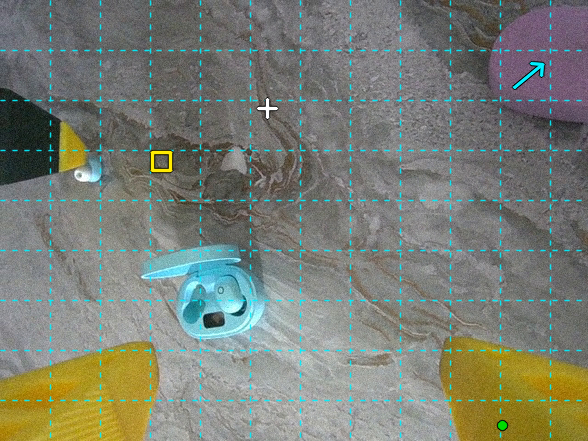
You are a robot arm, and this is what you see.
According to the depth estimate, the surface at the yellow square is 10.7 inches from the camera.
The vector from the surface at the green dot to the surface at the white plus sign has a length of 8.3 inches.
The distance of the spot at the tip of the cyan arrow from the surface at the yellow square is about 9.4 inches.
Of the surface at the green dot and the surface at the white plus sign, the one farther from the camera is the surface at the white plus sign.
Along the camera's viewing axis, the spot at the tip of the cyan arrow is 5.8 inches out.
